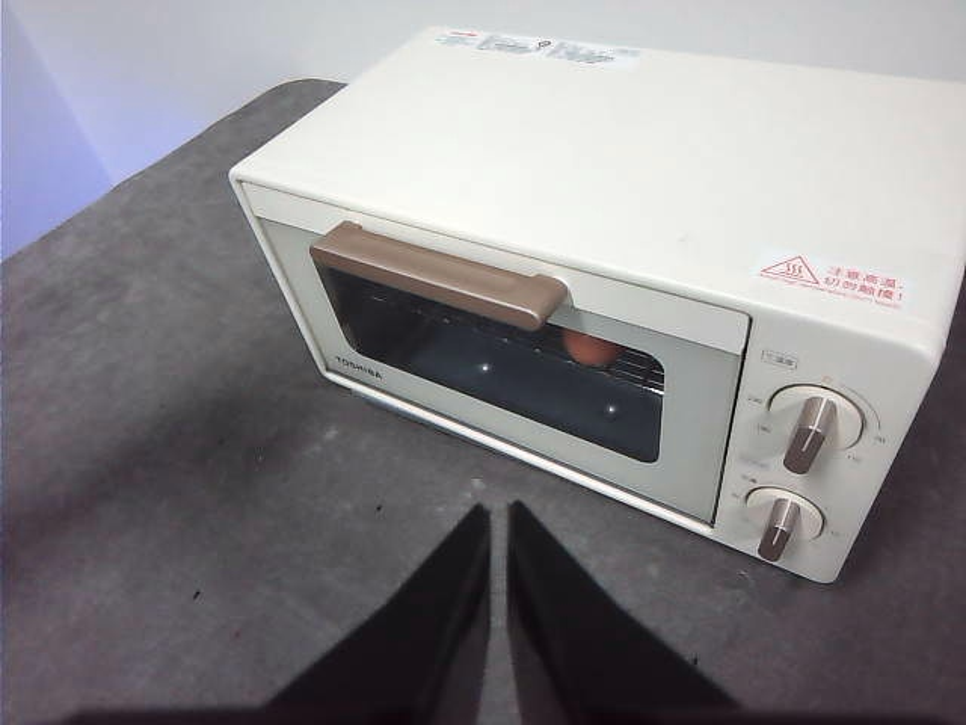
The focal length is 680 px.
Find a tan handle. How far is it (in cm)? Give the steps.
Pixel: (438, 277)
Edge pixels: (431, 299), (444, 253)
Apparent size = √((444 − 431)² + (299 − 253)²) = 48 px
True size ≈ 2.5 cm
Depth = focal length × true size ÷ apparent size = 680 × 2.5 ÷ 48 = 35.4 cm
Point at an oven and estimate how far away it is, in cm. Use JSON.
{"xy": [604, 227], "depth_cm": 30.9}
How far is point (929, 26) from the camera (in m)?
0.55
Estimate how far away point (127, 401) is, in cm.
55.5
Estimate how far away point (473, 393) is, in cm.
44.3
